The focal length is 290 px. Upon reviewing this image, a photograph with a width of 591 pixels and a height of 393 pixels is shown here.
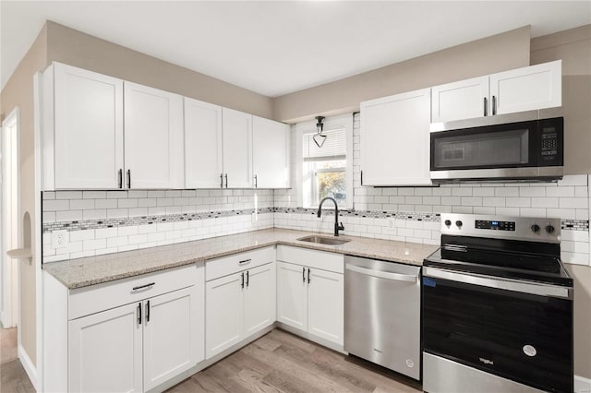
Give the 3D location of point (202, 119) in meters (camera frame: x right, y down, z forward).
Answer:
(-0.86, -0.72, 2.70)

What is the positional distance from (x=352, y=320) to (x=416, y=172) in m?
1.36

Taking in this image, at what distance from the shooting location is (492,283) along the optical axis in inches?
71.0

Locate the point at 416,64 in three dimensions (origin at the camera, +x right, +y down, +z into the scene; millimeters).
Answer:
(1075, -1182, 2590)

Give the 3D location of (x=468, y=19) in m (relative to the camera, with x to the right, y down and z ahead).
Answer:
(1.20, -1.23, 2.02)

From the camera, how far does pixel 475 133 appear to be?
211 centimetres

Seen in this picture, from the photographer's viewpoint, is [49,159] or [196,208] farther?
[196,208]

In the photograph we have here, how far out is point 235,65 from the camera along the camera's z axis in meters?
2.76

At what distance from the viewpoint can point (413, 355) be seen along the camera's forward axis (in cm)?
213

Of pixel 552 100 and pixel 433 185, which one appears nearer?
pixel 552 100

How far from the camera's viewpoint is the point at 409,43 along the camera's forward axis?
7.71 feet

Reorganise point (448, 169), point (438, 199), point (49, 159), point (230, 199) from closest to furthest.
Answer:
point (49, 159), point (448, 169), point (438, 199), point (230, 199)

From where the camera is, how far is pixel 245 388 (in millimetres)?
2145

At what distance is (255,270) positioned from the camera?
8.96 ft

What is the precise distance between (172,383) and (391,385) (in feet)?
5.37

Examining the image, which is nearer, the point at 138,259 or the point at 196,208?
the point at 138,259

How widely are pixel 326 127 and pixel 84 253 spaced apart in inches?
105

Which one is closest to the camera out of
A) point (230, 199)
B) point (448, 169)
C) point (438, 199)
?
point (448, 169)

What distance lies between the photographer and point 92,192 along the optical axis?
2277 mm

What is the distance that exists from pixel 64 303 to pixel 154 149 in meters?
1.22

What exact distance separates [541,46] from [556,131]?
0.88 m

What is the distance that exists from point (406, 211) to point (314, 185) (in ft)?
4.02

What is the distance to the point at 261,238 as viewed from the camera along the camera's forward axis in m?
3.11
